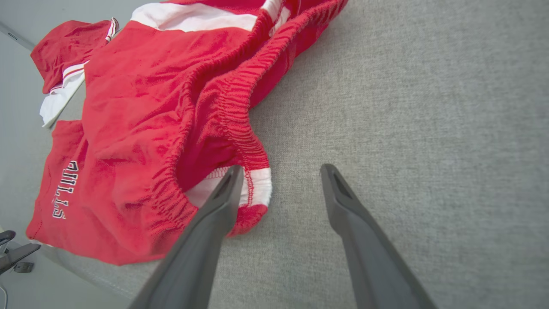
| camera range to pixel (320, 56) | 0.14 meters. |
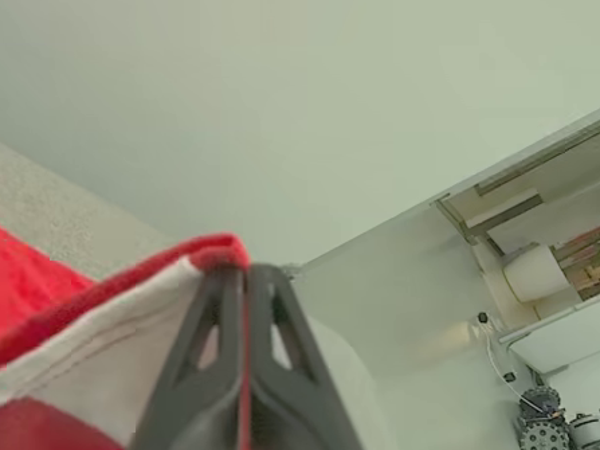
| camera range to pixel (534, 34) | 0.75 meters. |
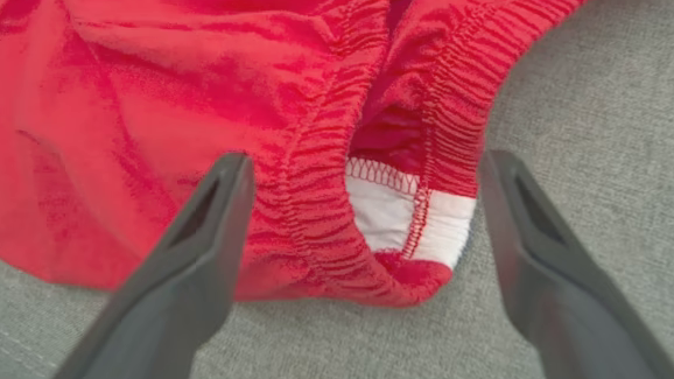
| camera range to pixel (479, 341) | 0.16 meters. |
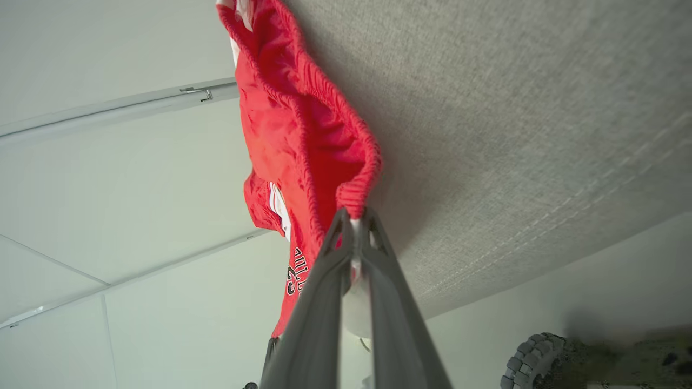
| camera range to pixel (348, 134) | 0.13 meters. |
